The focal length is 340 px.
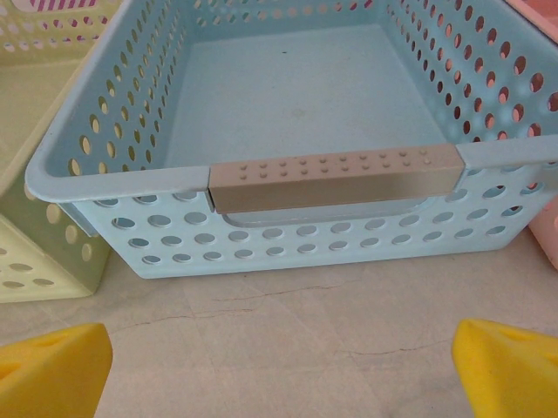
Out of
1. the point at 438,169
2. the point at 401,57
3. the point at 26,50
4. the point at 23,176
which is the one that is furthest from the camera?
the point at 26,50

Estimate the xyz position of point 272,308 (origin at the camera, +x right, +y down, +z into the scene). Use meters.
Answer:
(-0.001, 0.048, 0.167)

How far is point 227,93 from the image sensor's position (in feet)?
0.92

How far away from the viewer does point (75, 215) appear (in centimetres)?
12.6

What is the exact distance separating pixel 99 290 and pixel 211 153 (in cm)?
11.0

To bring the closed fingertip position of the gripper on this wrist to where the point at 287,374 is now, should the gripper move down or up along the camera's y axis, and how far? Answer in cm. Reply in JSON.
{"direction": "down", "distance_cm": 3.6}

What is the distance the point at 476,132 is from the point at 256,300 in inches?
6.14

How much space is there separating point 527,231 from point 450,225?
0.07m

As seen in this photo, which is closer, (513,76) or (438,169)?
(438,169)

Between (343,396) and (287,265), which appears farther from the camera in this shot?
(287,265)

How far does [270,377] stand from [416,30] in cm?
26.6

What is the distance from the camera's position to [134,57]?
0.21 metres

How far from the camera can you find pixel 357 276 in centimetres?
17.4

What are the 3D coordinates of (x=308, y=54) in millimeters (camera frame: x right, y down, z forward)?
(30, -141, 309)

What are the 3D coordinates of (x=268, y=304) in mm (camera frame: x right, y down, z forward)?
(-3, 46, 168)

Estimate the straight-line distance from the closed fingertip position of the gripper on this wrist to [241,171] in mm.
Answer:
52

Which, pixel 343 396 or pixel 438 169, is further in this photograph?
pixel 343 396

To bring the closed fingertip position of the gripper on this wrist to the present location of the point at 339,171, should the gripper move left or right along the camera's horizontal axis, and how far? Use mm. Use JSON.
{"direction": "right", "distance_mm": 19}

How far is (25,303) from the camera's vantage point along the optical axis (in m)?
0.18

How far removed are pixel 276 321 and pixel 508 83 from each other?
0.535 feet

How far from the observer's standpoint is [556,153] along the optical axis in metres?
0.10

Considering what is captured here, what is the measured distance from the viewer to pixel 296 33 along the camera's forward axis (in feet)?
1.10

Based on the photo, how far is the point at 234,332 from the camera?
16.1cm

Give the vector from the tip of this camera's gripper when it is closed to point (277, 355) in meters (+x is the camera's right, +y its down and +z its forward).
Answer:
(0.000, 0.030, 0.060)

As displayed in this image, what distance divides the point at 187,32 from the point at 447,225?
298 mm

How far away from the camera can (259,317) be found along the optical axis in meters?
0.17

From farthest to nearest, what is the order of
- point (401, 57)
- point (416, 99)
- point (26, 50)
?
point (26, 50), point (401, 57), point (416, 99)
